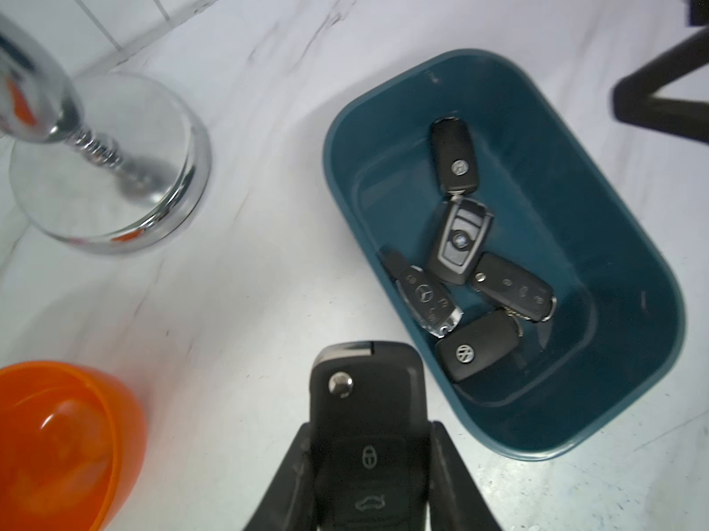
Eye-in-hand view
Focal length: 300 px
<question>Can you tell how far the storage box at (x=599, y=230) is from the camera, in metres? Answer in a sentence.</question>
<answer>Seen from the camera, the storage box at (x=599, y=230) lies at a depth of 0.206 metres.</answer>
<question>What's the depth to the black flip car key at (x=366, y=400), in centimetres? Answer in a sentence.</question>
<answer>In this image, the depth of the black flip car key at (x=366, y=400) is roughly 7.6 centimetres.</answer>
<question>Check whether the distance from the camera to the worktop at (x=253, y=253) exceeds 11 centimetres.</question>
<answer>yes</answer>
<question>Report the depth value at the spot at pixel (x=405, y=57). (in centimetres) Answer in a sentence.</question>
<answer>The range from the camera to the spot at pixel (x=405, y=57) is 28.2 centimetres.</answer>
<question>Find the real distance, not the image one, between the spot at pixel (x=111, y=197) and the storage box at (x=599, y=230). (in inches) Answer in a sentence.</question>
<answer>As the crow flies, the spot at pixel (x=111, y=197) to the storage box at (x=599, y=230) is 14.4 inches.</answer>
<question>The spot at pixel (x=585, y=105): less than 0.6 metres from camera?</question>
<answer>yes</answer>
